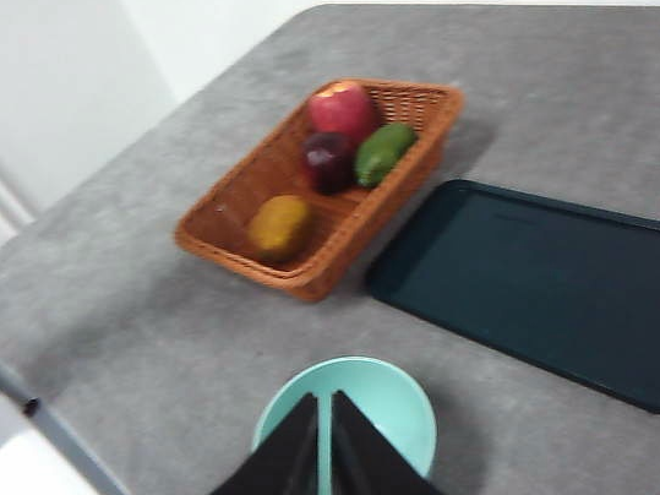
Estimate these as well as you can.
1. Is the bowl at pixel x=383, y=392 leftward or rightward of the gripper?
right
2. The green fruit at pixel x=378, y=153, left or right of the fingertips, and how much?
right by 55 mm
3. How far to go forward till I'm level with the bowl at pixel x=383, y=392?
228 mm
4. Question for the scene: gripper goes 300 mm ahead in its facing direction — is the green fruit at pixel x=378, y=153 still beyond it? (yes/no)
yes
